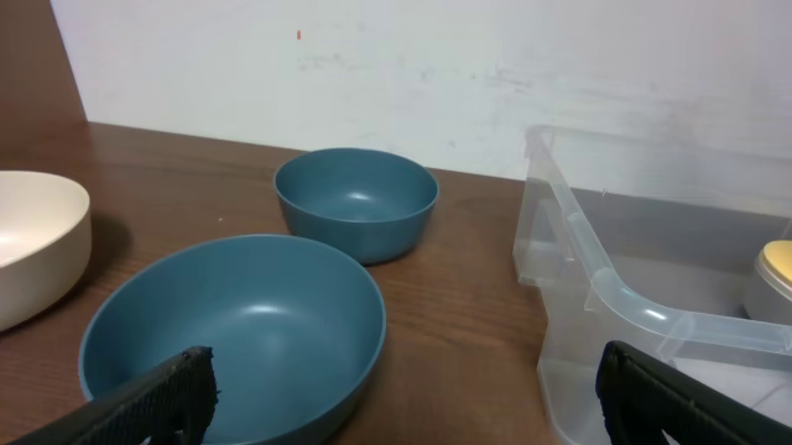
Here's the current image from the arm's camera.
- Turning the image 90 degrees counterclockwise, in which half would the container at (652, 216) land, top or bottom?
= top
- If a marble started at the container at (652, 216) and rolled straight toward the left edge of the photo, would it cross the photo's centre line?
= yes
